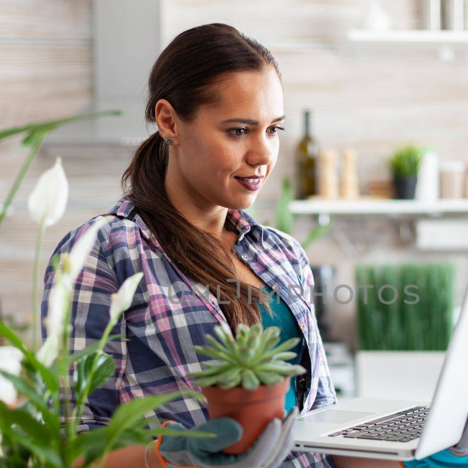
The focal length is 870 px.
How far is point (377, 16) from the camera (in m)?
3.15
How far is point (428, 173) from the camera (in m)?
3.24
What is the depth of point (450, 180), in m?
3.27
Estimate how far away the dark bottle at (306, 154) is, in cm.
326.4
